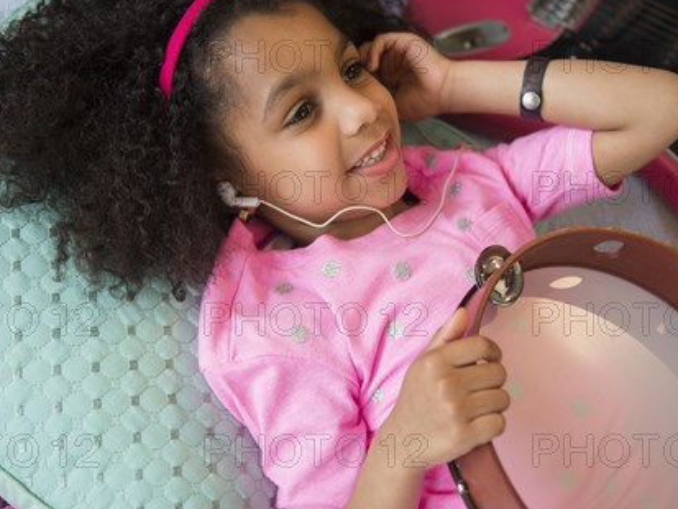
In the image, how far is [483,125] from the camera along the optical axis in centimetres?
129

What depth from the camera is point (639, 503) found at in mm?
782

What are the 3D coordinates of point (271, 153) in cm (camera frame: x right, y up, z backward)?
(-7, 11, -93)

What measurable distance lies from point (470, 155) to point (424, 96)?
0.37 feet

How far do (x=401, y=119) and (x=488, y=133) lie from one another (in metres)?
0.22

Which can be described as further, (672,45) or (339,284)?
(672,45)

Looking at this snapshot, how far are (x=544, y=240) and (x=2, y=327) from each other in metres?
0.60

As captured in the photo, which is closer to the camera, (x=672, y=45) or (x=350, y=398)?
(x=350, y=398)

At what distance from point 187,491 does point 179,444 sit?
2.0 inches

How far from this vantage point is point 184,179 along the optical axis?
0.96 m

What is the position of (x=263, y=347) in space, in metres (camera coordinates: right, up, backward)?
(-0.08, -0.10, -0.91)

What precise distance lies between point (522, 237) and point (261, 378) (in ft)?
1.16

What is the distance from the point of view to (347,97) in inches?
36.2

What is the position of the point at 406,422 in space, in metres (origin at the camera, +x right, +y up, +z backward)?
(0.06, -0.16, -0.78)

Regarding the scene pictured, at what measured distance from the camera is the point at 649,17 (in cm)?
133

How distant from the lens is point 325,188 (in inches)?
36.9

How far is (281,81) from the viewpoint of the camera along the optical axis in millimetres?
904

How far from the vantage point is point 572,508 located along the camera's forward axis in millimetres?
770

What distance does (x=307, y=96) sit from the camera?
3.02ft

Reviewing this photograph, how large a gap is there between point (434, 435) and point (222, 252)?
37 centimetres
